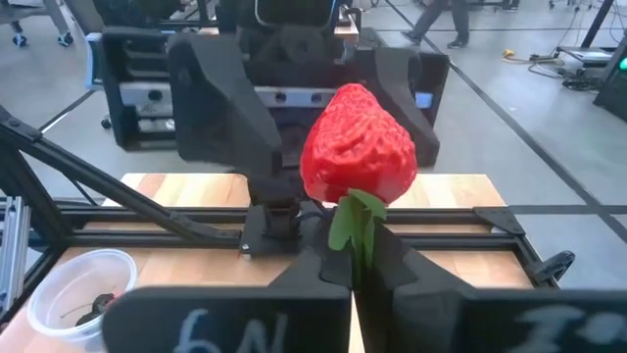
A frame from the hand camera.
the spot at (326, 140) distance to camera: 0.3 ft
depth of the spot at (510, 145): 7.2 ft
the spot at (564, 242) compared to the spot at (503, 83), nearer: The spot at (564, 242)
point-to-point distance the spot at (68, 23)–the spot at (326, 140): 16.7 ft
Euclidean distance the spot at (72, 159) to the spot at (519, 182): 7.0 ft
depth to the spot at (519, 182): 6.2 ft
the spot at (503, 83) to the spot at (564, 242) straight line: 6.5 ft
